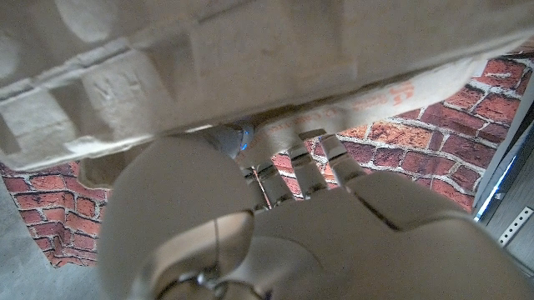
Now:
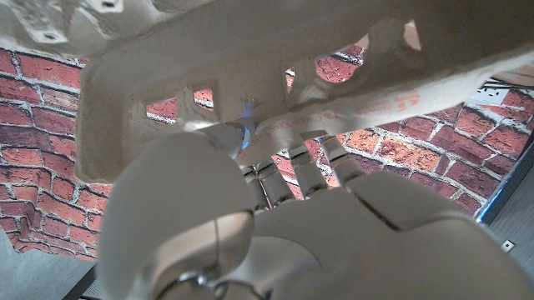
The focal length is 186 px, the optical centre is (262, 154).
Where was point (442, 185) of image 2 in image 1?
[439, 160]
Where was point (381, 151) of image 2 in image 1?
[372, 135]
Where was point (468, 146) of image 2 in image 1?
[460, 118]
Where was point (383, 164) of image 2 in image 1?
[376, 148]
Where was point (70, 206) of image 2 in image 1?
[93, 221]
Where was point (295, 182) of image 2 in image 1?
[294, 176]
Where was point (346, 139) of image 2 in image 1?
hidden
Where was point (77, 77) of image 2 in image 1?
hidden
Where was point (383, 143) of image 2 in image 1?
[373, 127]
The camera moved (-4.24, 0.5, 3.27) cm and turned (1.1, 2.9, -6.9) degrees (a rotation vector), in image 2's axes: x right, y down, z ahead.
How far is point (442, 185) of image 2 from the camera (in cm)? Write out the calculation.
In image 1: (439, 160)
Lens distortion: small
Without the rotation = (439, 160) rotated by (-1.1, -2.9, 6.9) degrees = (420, 183)
Parallax in x = 420 − 442 = -22 px
Pixels from centre = 420 − 262 = 158 px
Depth = (focal length × move right − pixels from centre × move ahead) / parallax = (186 × (-4.24) − 158 × 3.27) / (-22) = (-788.64 − 516.66) / (-22) = -1305.3 / (-22) = 59.3 cm
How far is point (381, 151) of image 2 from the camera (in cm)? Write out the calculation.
In image 1: (372, 135)
Lens distortion: small
Without the rotation = (372, 135) rotated by (-1.1, -2.9, 6.9) degrees = (361, 151)
Parallax in x = 361 − 381 = -20 px
Pixels from centre = 361 − 262 = 99 px
Depth = (focal length × move right − pixels from centre × move ahead) / parallax = (186 × (-4.24) − 99 × 3.27) / (-20) = (-788.64 − 323.73) / (-20) = -1112.37 / (-20) = 55.6 cm
